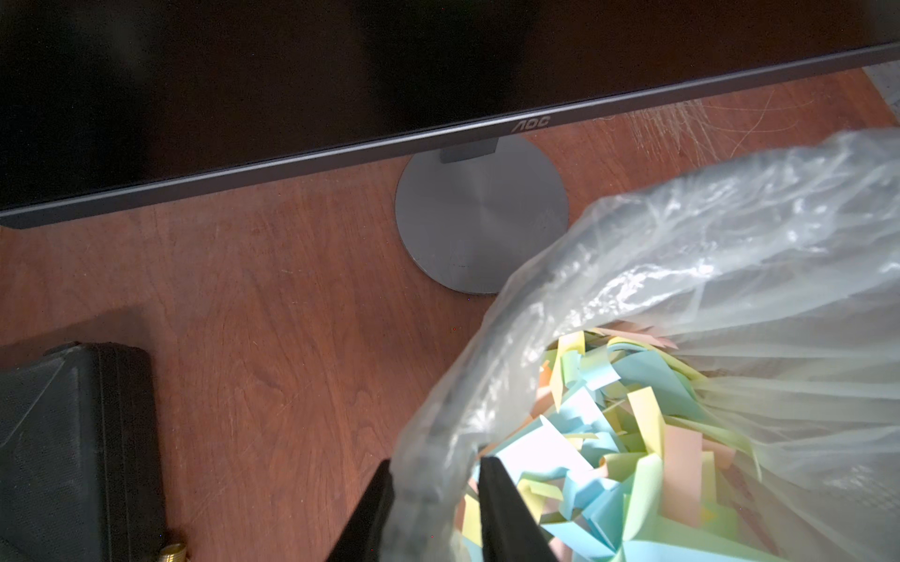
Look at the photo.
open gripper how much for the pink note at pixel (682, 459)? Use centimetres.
2.0 cm
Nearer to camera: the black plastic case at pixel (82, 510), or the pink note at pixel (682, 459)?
The pink note
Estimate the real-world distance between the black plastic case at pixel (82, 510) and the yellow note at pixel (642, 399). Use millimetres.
397 mm
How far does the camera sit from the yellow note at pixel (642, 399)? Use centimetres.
17.3 cm
